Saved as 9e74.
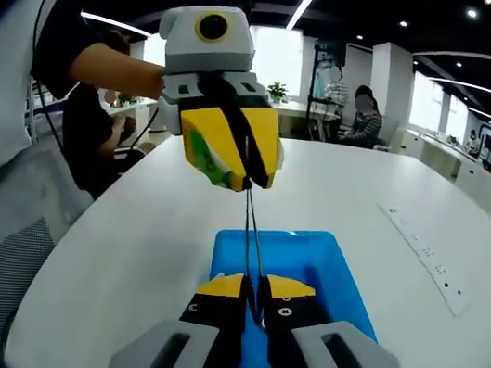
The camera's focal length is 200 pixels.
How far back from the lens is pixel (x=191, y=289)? approximately 18.0 cm
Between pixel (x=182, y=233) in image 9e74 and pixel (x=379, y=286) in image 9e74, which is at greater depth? pixel (x=182, y=233) in image 9e74
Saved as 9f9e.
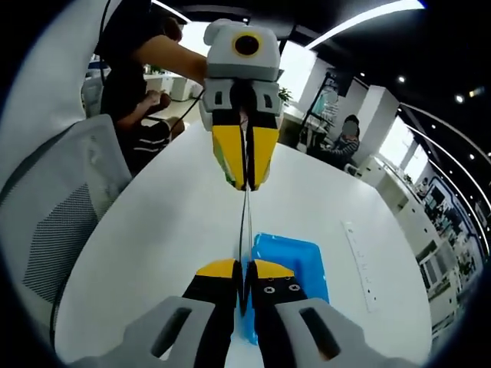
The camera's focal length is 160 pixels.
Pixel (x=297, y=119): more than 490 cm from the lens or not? no
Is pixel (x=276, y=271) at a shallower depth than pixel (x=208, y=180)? yes
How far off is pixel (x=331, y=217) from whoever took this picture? approximately 43.3 cm
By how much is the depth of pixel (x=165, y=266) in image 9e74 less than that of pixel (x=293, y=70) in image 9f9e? 307.2 cm
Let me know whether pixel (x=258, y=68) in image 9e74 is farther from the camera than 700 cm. no
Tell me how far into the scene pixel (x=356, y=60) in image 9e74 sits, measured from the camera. approximately 334.7 cm
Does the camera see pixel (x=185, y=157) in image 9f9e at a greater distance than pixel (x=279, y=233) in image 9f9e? yes
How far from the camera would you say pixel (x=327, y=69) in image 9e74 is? approximately 153.2 cm
